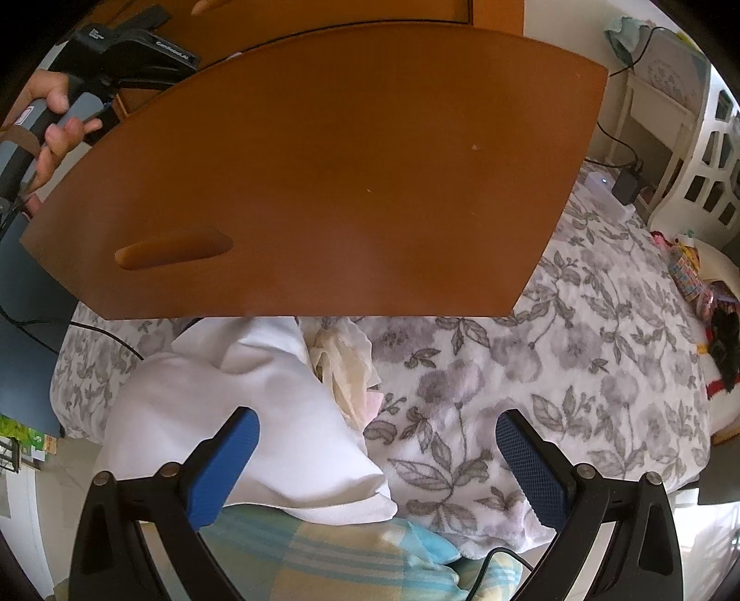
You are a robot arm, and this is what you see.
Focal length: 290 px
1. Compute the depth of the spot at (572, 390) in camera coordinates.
I'd say 24.2 cm.
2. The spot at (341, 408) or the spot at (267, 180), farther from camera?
That's the spot at (341, 408).
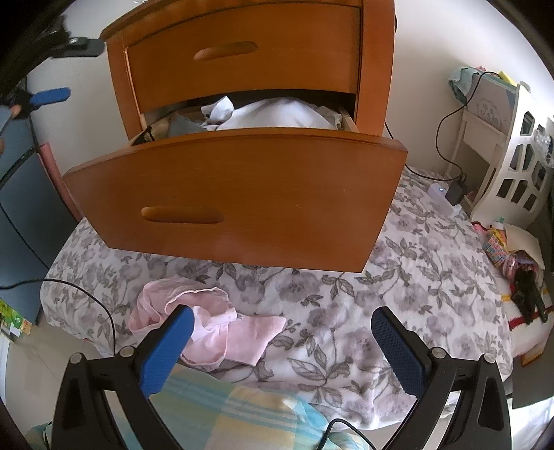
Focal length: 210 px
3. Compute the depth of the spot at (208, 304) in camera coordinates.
I'd say 26.8 cm.
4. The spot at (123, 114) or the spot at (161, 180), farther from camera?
That's the spot at (123, 114).
